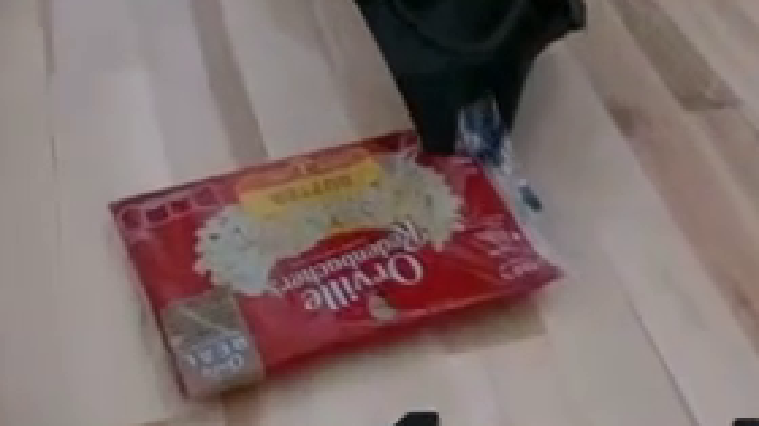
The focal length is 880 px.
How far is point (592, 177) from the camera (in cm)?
43.6
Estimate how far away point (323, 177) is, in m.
0.385
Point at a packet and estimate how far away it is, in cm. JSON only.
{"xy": [337, 256], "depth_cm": 36.1}
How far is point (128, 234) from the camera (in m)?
0.351
